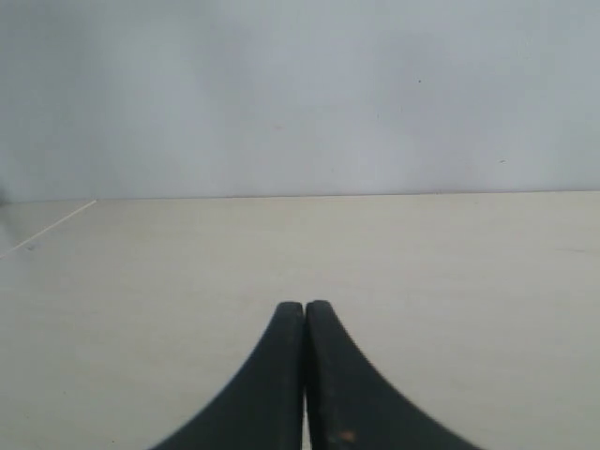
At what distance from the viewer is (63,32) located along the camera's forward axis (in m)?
0.82

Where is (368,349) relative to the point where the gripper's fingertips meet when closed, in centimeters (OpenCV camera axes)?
(6.4, 9.8, 30.9)

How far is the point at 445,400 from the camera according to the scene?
0.36 metres

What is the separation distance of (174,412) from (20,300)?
1.295ft

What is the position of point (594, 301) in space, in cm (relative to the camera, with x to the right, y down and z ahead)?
(26.7, 8.5, 42.0)

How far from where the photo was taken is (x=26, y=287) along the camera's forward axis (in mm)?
710

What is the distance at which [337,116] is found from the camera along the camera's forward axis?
2.272 ft

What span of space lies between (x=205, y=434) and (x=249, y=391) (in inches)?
0.52

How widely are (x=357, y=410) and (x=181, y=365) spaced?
1.446ft

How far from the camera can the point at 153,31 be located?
29.30 inches

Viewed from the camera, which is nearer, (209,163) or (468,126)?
(468,126)

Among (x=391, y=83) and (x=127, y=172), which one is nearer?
(x=391, y=83)

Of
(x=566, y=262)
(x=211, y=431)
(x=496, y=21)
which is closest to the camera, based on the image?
(x=211, y=431)

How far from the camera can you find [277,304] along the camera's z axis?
524 millimetres

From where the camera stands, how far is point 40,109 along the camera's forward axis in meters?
0.94

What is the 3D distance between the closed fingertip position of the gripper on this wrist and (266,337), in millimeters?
27

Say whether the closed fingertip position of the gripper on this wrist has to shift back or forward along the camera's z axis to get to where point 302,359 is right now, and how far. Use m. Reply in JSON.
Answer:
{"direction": "back", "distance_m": 0.025}

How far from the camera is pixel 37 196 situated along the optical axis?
3.573 ft

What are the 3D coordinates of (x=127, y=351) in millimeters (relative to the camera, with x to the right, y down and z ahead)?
(-189, 158, 513)

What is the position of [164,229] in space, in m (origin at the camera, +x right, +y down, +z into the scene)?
(-0.228, 0.037, 0.790)

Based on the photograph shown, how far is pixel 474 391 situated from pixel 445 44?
416 mm

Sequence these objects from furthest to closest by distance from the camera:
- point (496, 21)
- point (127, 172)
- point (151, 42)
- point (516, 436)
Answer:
point (127, 172)
point (151, 42)
point (496, 21)
point (516, 436)

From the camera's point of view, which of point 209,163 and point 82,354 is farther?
point 209,163

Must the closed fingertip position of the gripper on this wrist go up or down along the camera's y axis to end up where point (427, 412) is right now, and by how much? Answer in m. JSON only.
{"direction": "down", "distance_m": 0.124}

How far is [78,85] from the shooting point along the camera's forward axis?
34.09 inches

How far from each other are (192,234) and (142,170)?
246mm

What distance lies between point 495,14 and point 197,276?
0.49m
